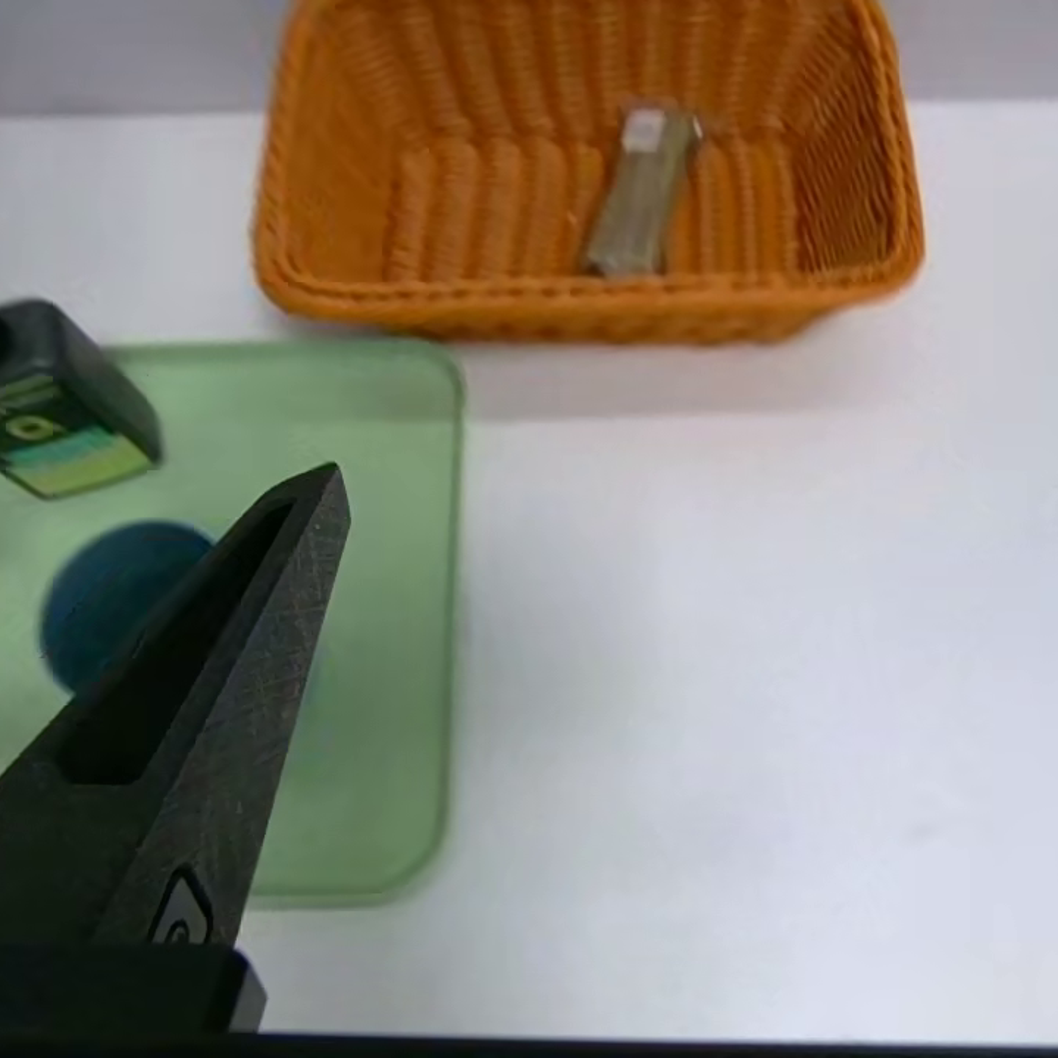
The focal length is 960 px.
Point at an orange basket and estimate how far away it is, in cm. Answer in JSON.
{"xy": [450, 100], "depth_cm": 52.1}
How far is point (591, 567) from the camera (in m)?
0.456
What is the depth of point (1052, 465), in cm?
47.8
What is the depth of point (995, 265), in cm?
52.5
